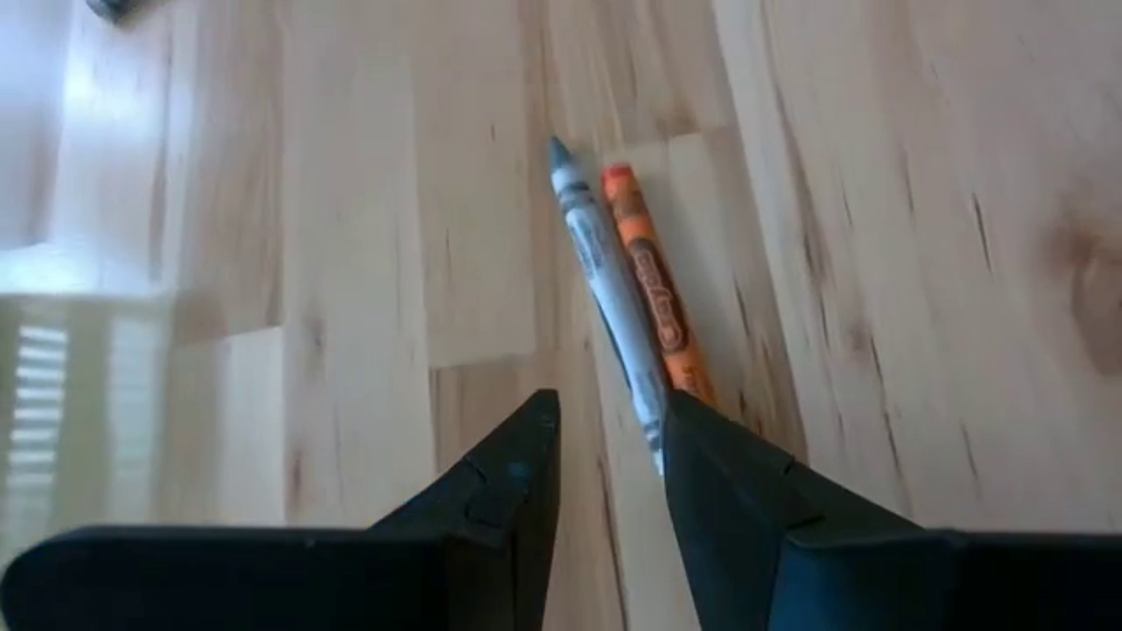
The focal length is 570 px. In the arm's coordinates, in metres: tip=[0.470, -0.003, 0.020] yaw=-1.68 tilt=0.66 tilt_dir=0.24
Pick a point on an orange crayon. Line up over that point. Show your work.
Orange crayon: at (684, 360)
Where the gripper would land: (635, 429)
Gap right in the picture ≈ 0.012 m
Gap up in the picture ≈ 0.014 m
Picture right, in the arm's axes = (cos(yaw), sin(yaw)) = (cos(-1.68), sin(-1.68)) = (-0.109, -0.994)
Picture up, in the arm's axes = (-sin(yaw), cos(yaw)) = (0.994, -0.109)
Move = gap right × picture right + gap up × picture up = 0.012 × (-0.109, -0.994) + 0.014 × (0.994, -0.109) = (0.013, -0.013) m
Target = tip + move = (0.470, -0.003) + (0.013, -0.013) = (0.483, -0.016) m
Length of the move = √(0.013² + (-0.013)²) = 0.018 m
Lined up before moving (within 0.02 m)? 0.018 < 0.02, so yes
